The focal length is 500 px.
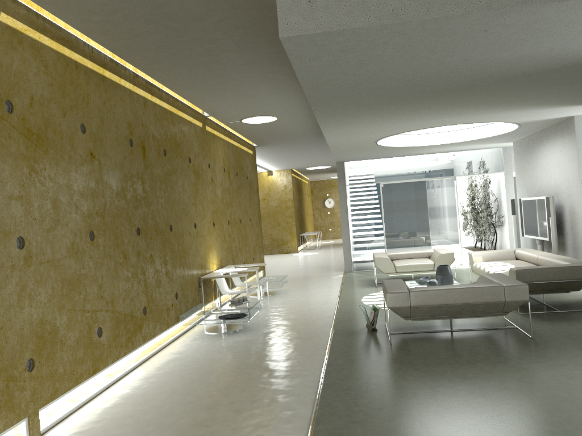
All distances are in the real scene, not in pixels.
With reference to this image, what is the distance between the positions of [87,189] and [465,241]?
14473 mm

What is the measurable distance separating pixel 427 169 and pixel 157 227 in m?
7.76

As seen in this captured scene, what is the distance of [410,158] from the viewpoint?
12.1m

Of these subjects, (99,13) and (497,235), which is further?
(497,235)

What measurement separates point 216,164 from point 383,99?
13.9 feet

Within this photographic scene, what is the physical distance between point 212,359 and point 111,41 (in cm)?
341

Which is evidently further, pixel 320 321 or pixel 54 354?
pixel 320 321

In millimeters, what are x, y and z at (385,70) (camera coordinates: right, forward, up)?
(828, 4439, 1299)

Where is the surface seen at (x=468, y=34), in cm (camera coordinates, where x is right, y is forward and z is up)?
(129, 366, 133)

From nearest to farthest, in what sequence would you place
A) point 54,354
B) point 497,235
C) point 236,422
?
point 236,422 → point 54,354 → point 497,235

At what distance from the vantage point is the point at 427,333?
5.85 meters

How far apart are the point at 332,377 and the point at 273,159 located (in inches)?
471

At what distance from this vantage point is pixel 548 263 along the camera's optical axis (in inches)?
286

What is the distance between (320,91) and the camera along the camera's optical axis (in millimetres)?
4996

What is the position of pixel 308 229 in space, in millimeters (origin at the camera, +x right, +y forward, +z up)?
(883, 24853, -546)

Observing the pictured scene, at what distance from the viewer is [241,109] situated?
27.3 feet

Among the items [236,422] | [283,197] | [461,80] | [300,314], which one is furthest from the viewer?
[283,197]

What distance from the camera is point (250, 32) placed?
4.91 meters

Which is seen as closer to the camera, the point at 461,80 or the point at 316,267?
the point at 461,80

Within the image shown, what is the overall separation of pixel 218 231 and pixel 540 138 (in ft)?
20.3

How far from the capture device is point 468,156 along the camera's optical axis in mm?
11950

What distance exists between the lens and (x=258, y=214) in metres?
12.6

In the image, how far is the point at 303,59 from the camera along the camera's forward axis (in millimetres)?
3942
